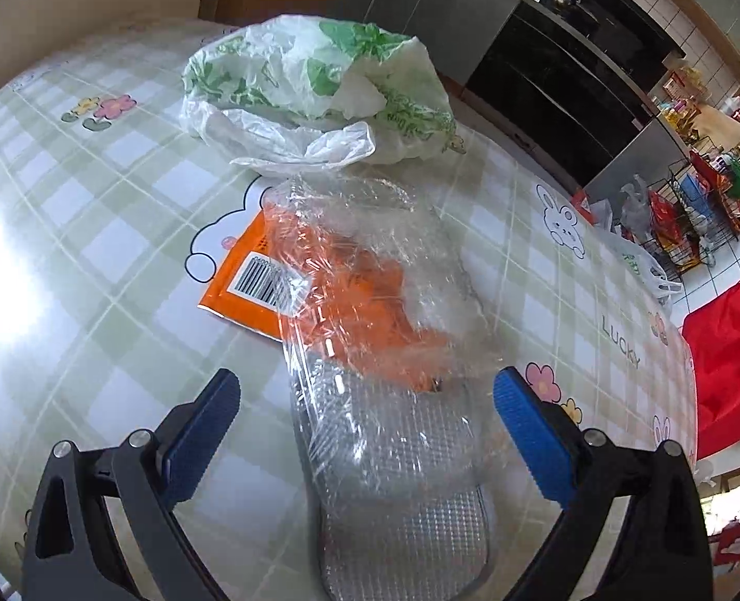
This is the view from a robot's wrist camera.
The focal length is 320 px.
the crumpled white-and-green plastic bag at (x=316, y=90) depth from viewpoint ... 0.16 meters
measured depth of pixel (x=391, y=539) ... 0.11 meters
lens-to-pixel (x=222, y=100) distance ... 0.17 meters
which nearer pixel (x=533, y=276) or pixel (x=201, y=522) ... Pixel (x=201, y=522)
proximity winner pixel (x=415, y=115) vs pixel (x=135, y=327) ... Pixel (x=135, y=327)
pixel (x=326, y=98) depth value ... 0.16 meters
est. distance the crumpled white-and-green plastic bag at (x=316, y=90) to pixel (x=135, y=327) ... 0.16 meters
